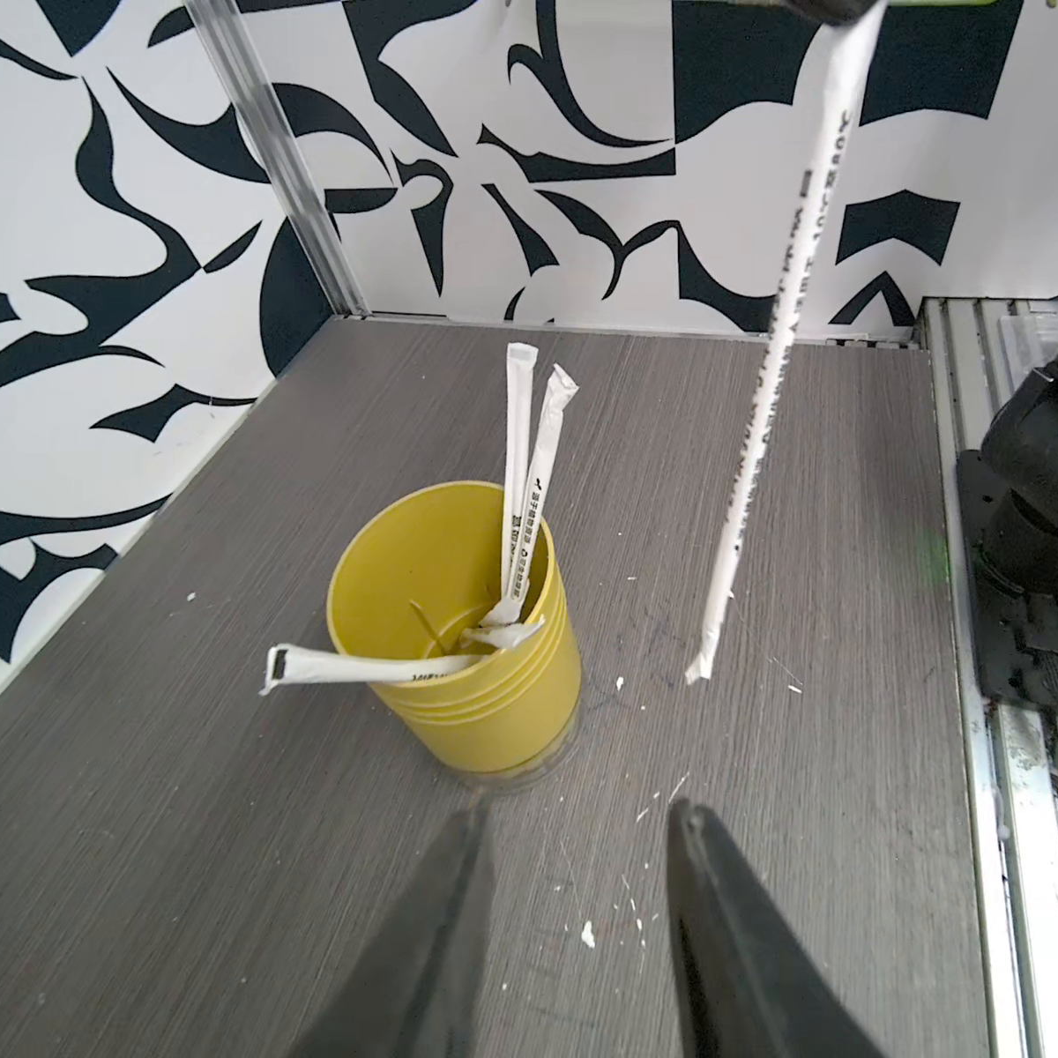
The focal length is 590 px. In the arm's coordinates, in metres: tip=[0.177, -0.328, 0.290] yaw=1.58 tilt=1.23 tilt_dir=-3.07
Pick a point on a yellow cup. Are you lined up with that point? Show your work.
Yellow cup: pixel (415, 582)
Going straight down, the gripper lands at: (665, 1019)
Error right in the picture ≈ -0.123 m
Error up in the picture ≈ 0.187 m
Picture right, in the arm's axes = (cos(yaw), sin(yaw)) = (cos(1.58), sin(1.58)) = (-0.009, 1.000)
Picture up, in the arm's axes = (-sin(yaw), cos(yaw)) = (-1.000, -0.009)
Move = error right × picture right + error up × picture up = -0.123 × (-0.009, 1.000) + 0.187 × (-1.000, -0.009) = (-0.186, -0.125) m
Target = tip + move = (0.177, -0.328) + (-0.186, -0.125) = (-0.009, -0.453) m
Length of the move = √((-0.186)² + (-0.125)²) = 0.224 m
Lined up (within 0.02 m)? 0.224 ≥ 0.02, so no
